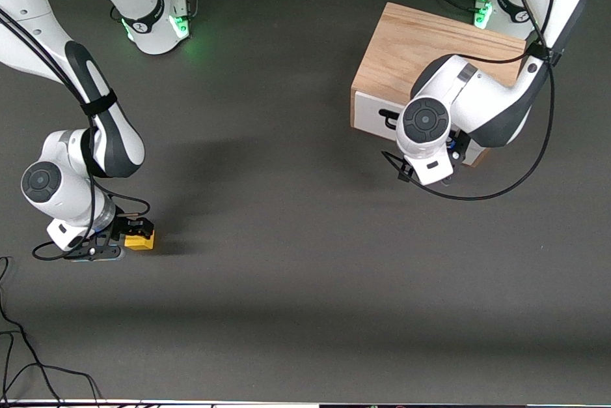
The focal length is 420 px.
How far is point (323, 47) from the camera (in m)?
1.242
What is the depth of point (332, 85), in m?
1.202
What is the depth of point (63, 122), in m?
1.204
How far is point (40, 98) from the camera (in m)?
1.235
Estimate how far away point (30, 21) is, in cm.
64.8
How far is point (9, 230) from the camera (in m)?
1.097
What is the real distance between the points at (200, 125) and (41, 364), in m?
0.682
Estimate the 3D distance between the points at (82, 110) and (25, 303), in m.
0.529
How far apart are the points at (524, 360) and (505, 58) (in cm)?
67.5
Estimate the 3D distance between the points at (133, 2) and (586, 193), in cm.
124.5
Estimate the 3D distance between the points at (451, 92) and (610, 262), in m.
0.687
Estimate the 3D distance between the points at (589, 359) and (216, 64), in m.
1.200
